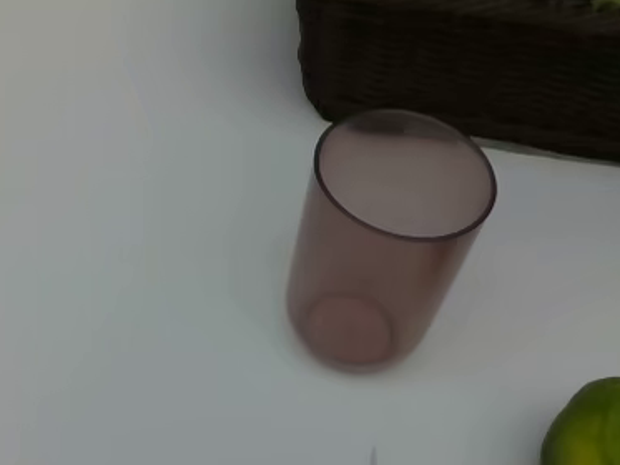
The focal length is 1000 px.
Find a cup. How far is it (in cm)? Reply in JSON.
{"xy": [384, 234], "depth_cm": 35.1}
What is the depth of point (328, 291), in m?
0.393
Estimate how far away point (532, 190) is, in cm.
51.4
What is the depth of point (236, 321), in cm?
44.5
